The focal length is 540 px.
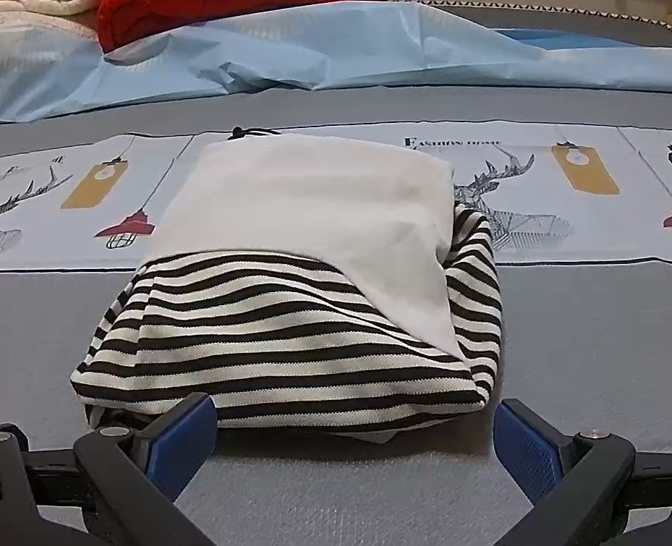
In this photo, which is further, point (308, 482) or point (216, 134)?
point (216, 134)

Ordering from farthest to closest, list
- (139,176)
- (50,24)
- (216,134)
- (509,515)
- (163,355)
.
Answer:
(50,24), (216,134), (139,176), (163,355), (509,515)

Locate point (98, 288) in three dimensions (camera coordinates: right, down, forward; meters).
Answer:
(-0.225, 0.014, 0.477)

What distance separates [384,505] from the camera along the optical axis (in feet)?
0.952

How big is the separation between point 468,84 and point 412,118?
171 millimetres

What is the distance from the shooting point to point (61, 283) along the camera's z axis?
0.490 m

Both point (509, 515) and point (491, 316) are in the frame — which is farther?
point (491, 316)

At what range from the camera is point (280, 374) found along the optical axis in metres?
0.308

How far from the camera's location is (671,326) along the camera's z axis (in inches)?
14.71

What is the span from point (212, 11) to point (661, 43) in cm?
100.6

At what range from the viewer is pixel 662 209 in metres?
0.506

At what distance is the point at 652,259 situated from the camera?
17.41 inches

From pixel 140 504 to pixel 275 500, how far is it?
0.250m

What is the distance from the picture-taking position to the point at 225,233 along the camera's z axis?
379mm

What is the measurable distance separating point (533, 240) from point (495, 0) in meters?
1.073

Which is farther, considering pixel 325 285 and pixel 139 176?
pixel 139 176

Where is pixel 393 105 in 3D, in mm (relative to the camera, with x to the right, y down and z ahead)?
(82, -244, 762)

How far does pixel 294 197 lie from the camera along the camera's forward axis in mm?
410

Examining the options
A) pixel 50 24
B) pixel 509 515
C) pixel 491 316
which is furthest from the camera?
pixel 50 24

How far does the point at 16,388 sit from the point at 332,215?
0.962 ft

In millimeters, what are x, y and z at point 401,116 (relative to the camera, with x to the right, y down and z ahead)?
(90, -221, 735)

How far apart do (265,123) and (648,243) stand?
1.745 ft

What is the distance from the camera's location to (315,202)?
0.407 metres
